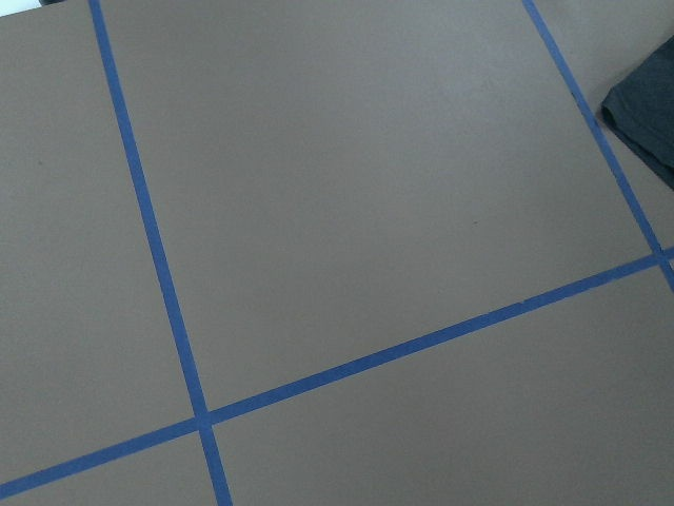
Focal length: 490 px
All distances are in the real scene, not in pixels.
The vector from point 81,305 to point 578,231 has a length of 42 cm.
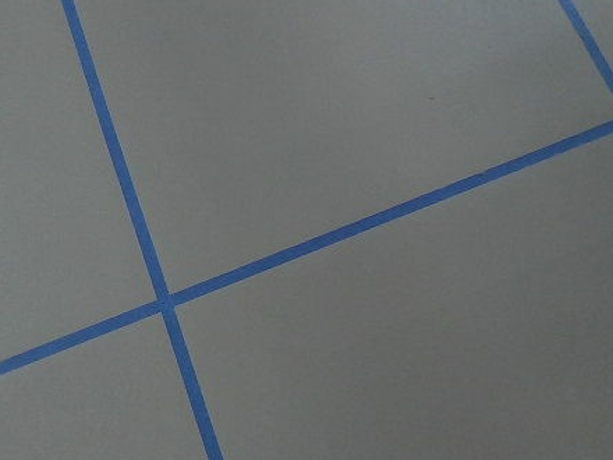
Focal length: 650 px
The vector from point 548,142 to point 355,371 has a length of 24 cm.
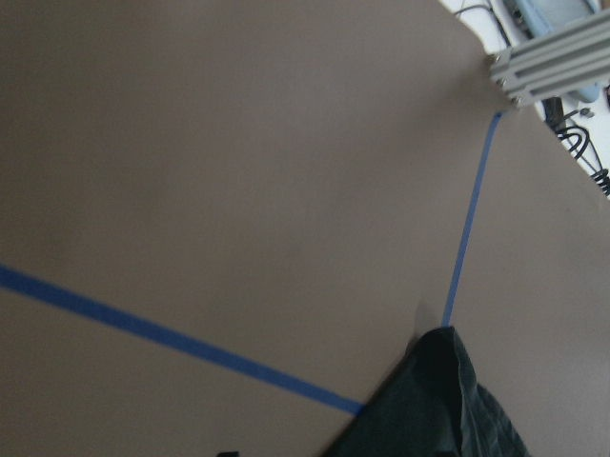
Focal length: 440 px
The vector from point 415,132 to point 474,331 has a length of 20 cm.
